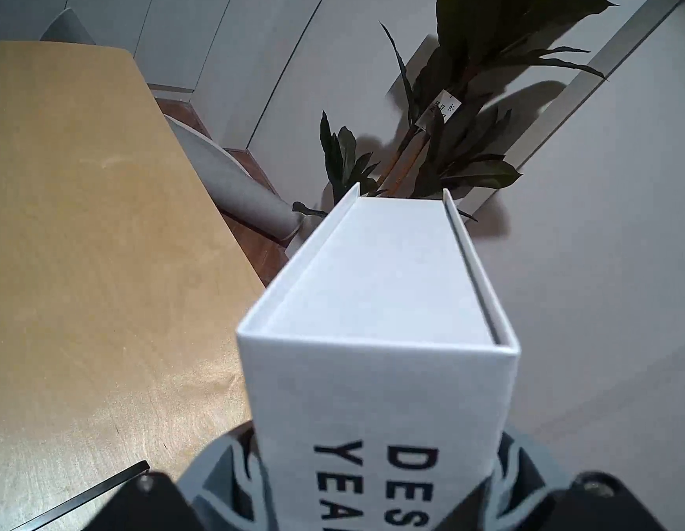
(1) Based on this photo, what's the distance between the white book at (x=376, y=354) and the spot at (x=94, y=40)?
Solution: 2.35 m
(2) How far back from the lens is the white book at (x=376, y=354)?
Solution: 0.06 m
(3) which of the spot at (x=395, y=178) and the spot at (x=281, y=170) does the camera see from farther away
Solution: the spot at (x=281, y=170)
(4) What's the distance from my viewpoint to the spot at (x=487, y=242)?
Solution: 1.39 m
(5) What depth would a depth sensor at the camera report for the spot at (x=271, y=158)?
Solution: 2.20 m
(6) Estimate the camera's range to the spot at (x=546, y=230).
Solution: 1.24 m
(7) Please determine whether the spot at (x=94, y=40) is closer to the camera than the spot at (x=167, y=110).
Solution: yes
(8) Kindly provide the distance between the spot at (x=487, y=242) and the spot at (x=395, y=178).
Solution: 0.42 m
